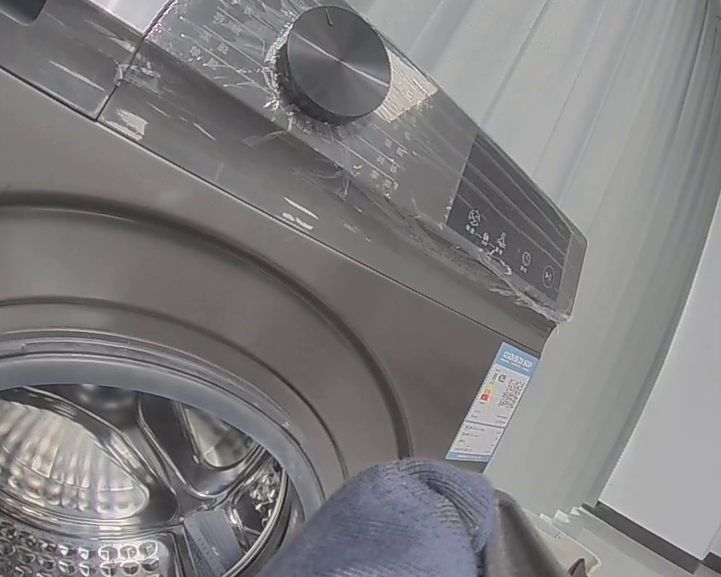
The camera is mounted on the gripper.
Prompt: Now find how far the spot at (649, 307) is from the spot at (673, 165). Report lengths in cm. No need to be exact.
Response: About 67 centimetres.

Prompt: distance the spot at (119, 476) and the spot at (154, 411)
Report lengths in cm. No need to be exact.
Response: About 11 centimetres.

Prompt: In terms of distance from the camera, does the spot at (673, 165) exceed the spot at (398, 26)? Write 1 for yes and 0 for no.
Response: 1

Prompt: Could you estimate how far the spot at (154, 411) is from the camera (cm)? No need to be exact.
Response: About 49 centimetres.

Prompt: What's the distance to the spot at (649, 307) from the camera position (cm)? No need to be exact.
Response: About 163 centimetres.

Prompt: Give the depth of the spot at (672, 524) relative to the camera. Report lengths in cm. No need to be exact.
Response: About 161 centimetres.

